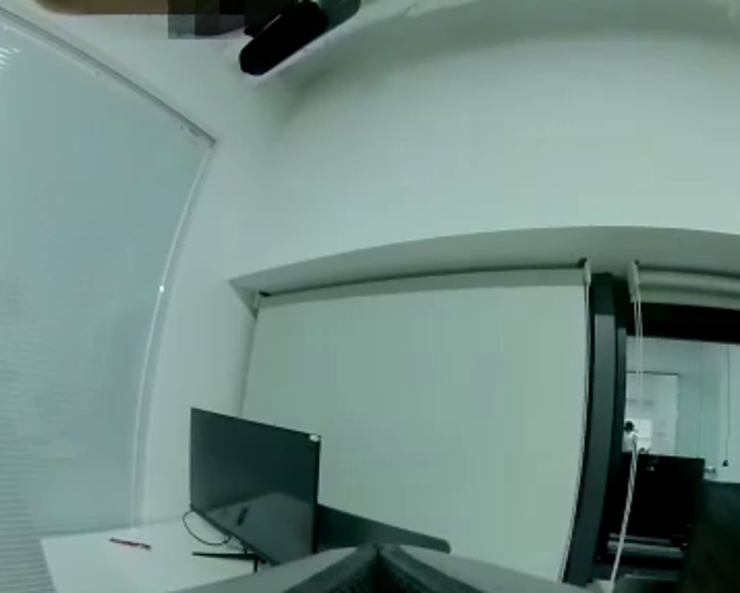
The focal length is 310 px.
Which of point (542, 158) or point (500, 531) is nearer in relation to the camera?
point (500, 531)

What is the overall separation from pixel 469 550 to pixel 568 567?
29.8 cm

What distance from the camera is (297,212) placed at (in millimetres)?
1325

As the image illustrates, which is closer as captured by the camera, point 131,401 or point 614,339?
point 614,339

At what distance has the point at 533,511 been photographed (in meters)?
0.649

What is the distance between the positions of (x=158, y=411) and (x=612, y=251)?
1655 millimetres

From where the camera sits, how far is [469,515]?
71.9 cm

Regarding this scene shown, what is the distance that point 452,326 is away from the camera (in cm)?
97.5

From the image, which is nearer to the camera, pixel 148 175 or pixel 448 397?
pixel 448 397

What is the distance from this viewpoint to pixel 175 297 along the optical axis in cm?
119.0

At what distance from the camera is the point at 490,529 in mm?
676

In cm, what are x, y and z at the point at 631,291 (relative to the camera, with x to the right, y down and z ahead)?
(79.1, -6.3, 81.5)

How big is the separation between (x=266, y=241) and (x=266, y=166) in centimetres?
53.2

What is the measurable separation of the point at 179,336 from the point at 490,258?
1203 mm

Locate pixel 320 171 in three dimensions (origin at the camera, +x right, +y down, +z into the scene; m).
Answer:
(-0.210, -0.545, 1.372)

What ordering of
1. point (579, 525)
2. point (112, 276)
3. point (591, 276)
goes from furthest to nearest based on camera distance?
point (112, 276) → point (591, 276) → point (579, 525)

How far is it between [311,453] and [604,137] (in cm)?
121.1

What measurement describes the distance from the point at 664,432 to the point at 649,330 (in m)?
0.317

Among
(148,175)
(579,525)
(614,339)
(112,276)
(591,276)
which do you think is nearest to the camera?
(579,525)

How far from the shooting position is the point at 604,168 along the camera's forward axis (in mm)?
794

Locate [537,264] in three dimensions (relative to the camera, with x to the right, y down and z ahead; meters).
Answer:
(0.522, -0.121, 0.941)

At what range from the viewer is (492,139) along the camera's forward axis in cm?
101.5

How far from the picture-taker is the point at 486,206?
917 mm
